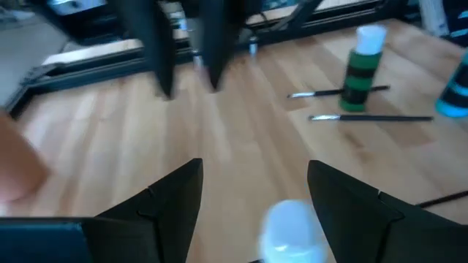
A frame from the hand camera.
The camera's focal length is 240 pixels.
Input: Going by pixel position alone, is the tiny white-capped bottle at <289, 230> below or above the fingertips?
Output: below
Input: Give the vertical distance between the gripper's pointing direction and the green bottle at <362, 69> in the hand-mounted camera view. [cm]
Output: up 3.3 centimeters
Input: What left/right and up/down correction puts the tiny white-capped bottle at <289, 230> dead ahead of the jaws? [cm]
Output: right 1.5 centimeters, then down 2.5 centimeters
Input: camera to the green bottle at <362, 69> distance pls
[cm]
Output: 26.1 centimeters
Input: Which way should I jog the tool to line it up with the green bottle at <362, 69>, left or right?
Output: right
